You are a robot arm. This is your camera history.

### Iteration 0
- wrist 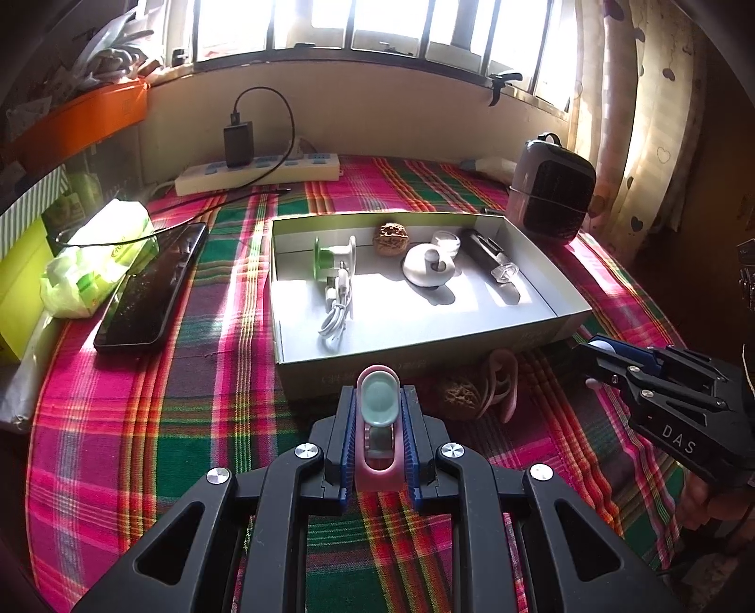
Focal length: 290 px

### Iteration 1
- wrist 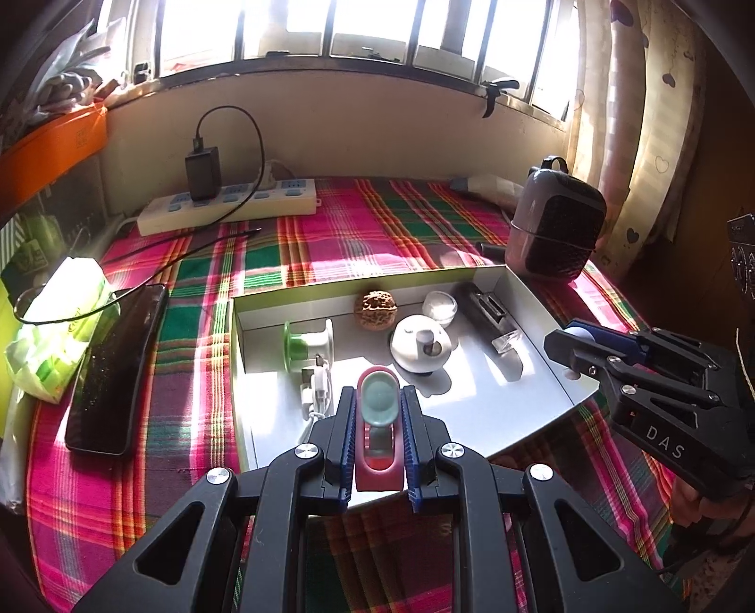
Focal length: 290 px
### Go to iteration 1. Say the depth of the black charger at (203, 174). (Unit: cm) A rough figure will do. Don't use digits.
Twenty-eight centimetres

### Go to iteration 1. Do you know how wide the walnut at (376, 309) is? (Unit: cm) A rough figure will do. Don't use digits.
Three centimetres

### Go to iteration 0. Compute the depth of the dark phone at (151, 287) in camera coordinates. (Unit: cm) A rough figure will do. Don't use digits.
Nineteen centimetres

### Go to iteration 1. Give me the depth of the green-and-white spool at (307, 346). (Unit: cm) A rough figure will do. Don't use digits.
Seventeen centimetres

